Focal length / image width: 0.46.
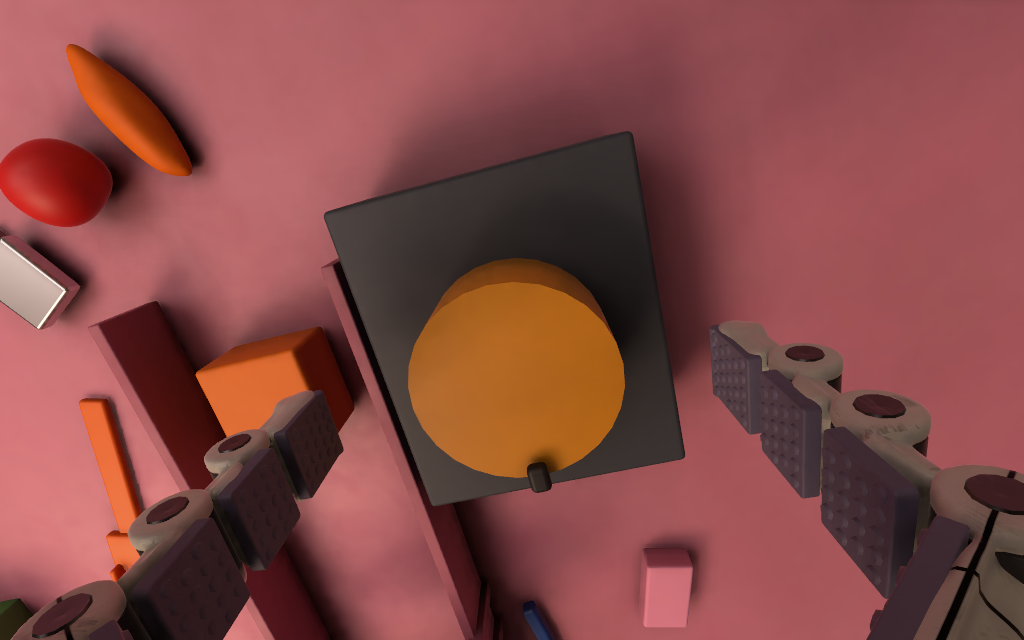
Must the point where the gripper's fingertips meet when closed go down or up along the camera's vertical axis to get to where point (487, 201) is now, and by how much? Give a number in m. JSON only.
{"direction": "up", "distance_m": 0.062}

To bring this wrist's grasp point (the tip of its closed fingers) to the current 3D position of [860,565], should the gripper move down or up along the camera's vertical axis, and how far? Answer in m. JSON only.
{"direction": "down", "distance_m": 0.021}

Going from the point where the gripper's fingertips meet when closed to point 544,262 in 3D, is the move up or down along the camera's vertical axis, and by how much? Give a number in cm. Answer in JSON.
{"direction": "up", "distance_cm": 4.2}

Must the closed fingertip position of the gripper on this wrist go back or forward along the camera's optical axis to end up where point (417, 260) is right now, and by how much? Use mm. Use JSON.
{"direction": "forward", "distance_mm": 26}

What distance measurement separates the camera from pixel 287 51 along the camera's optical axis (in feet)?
0.650

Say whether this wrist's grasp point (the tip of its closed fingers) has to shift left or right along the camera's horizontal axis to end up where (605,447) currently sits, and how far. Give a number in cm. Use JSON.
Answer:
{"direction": "right", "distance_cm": 3.7}

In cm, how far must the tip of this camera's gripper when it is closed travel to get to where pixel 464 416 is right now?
2.1

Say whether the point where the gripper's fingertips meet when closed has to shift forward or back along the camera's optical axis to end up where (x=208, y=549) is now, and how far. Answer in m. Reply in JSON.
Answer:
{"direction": "back", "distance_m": 0.052}

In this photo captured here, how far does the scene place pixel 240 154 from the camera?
212mm

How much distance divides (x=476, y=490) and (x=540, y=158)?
13.6 centimetres

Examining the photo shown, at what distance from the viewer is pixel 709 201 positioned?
0.212 meters

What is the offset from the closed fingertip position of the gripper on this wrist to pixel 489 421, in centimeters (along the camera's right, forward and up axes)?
(-0.9, 0.8, -1.1)

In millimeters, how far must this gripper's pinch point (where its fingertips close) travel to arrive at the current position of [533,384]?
7

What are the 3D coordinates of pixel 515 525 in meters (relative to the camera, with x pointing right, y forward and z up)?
(0.002, 0.274, -0.116)

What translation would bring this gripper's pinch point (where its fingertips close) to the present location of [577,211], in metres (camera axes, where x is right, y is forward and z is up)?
(0.021, 0.018, 0.059)

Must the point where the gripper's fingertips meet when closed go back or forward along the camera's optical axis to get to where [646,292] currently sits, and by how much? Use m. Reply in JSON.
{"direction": "forward", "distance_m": 0.027}

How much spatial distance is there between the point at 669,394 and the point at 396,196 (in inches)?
4.94

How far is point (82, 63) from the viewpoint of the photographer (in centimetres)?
18.8

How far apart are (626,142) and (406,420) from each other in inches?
5.21

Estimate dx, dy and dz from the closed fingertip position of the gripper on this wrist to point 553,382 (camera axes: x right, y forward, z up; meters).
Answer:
(0.012, 0.003, 0.002)
